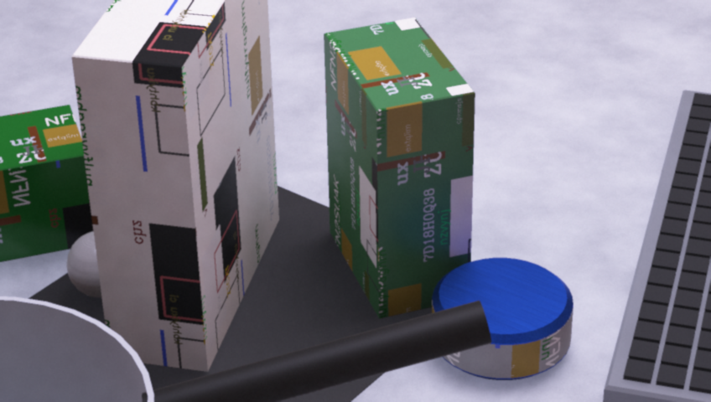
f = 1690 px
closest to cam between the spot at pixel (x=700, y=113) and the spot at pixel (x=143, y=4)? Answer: spot at pixel (x=143, y=4)
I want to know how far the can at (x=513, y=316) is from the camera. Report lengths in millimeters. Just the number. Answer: 998
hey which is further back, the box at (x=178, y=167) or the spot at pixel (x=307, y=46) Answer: spot at pixel (x=307, y=46)
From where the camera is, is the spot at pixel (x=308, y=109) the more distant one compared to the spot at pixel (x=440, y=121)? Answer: yes
